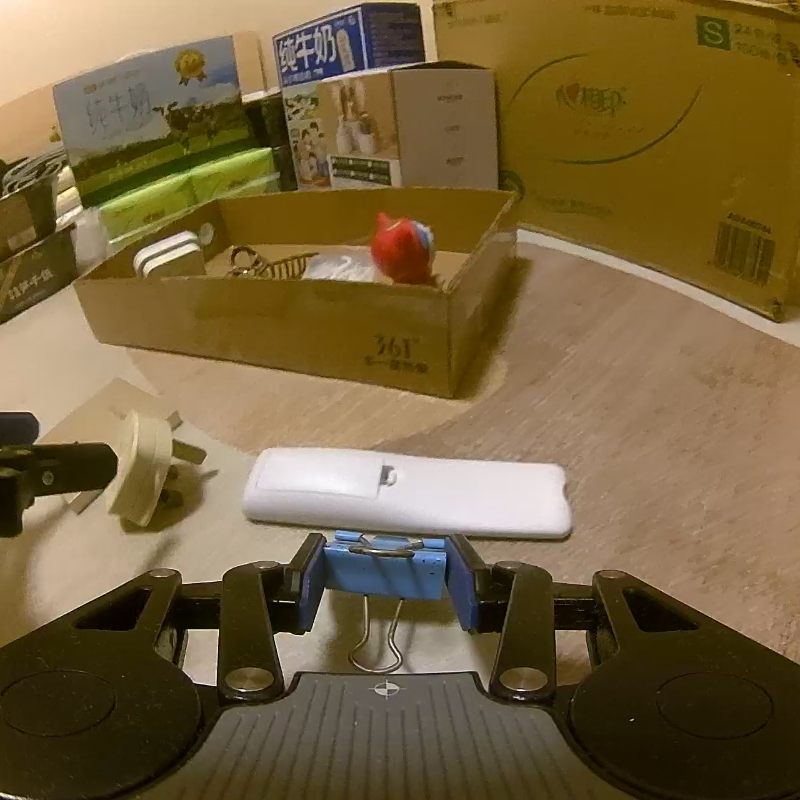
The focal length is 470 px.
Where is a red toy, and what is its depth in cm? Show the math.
Pixel: (402, 246)
Edge pixels: (370, 248), (434, 248)
Apparent size = 434 − 370 = 64 px
Real size ≈ 4.3 cm
Distance = focal length × real size / apparent size = 470 × 4.3 / 64 = 31.6 cm
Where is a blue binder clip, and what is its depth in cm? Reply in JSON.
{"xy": [399, 568], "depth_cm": 11.8}
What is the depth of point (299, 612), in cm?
9.1
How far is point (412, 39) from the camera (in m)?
0.41
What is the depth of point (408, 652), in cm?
15.5
